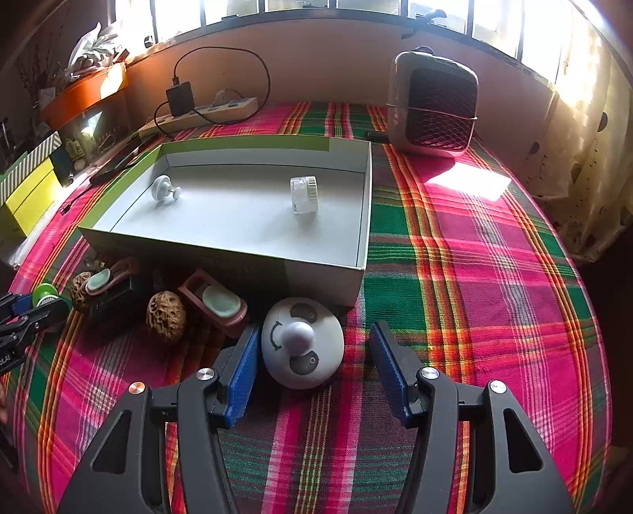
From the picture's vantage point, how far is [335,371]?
4.28 inches

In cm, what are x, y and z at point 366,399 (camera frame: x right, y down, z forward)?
(2.5, 6.5, 10.4)

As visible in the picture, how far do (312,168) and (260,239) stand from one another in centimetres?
10.1

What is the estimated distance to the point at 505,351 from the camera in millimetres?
111

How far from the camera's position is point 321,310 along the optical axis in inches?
4.65

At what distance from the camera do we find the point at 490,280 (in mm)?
145

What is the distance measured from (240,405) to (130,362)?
0.095m

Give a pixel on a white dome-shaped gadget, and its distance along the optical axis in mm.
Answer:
(303, 342), 99 mm

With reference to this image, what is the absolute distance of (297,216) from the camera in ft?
0.601

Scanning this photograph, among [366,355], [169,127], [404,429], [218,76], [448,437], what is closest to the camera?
[448,437]

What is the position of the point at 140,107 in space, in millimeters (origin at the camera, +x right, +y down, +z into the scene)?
(-459, -415, 413)

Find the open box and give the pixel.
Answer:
(325, 263)

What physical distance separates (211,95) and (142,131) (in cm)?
17.5

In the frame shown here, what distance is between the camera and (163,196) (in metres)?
0.197

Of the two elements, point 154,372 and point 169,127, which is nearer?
point 154,372

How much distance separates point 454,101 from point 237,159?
25.4 cm

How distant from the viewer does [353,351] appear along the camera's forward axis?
120 millimetres

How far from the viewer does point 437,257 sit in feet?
0.514

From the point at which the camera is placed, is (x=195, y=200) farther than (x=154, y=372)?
Yes
